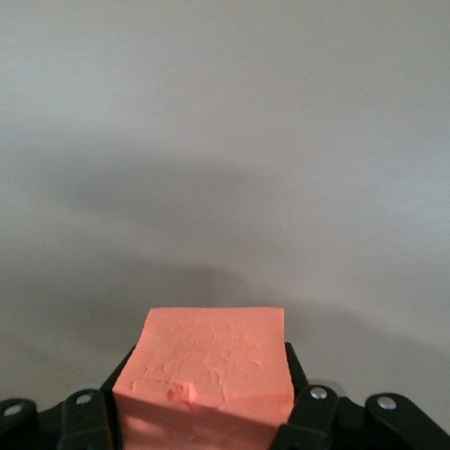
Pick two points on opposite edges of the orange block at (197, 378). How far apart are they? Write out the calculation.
Actual size ~ 6.0 cm
Opposite edges: (117, 378), (290, 378)
Apparent size = 290 - 117 = 173 px
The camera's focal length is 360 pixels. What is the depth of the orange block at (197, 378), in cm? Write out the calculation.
Distance from the camera = focal length * actual size / apparent size = 360 * 6.0 / 173 = 12.5 cm
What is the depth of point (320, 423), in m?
0.096
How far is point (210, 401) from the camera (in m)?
0.116
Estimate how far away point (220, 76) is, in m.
0.222
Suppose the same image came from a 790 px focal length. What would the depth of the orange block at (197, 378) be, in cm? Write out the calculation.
Distance from the camera = focal length * actual size / apparent size = 790 * 6.0 / 173 = 27.4 cm
